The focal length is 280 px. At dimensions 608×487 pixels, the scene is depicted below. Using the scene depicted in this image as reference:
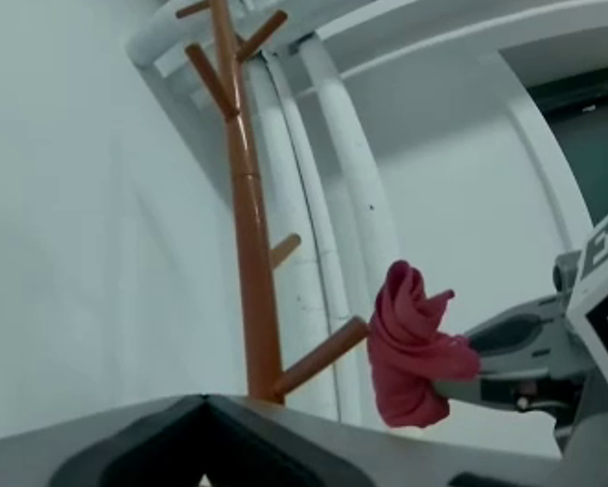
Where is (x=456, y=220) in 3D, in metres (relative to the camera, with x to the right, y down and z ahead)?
(0.401, -0.062, 0.754)

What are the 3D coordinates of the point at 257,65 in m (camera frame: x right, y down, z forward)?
(-0.115, -0.575, 0.827)

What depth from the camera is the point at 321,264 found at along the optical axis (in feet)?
2.24

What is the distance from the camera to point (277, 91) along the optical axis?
2.649 feet

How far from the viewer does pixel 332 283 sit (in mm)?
666

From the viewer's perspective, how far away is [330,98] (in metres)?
0.73

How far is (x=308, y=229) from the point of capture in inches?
27.45

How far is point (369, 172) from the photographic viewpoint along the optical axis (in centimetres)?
66.1

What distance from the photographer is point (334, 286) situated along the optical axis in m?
0.66

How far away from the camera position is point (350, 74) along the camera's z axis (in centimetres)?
95.5

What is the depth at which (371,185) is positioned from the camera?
25.59 inches
